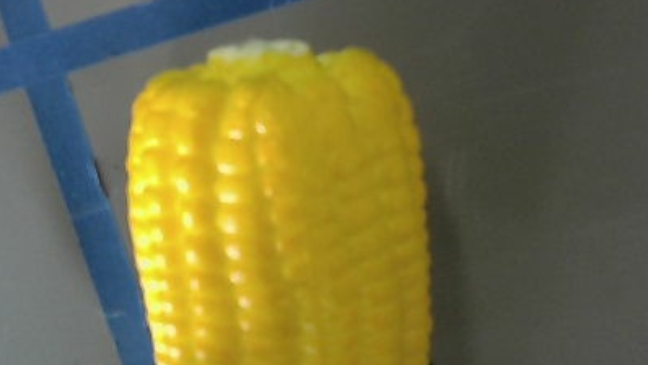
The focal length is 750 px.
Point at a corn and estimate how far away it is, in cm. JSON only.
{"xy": [277, 194], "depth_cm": 11.1}
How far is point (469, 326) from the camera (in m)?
0.176
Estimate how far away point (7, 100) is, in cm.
17.0
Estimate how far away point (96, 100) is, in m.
0.170
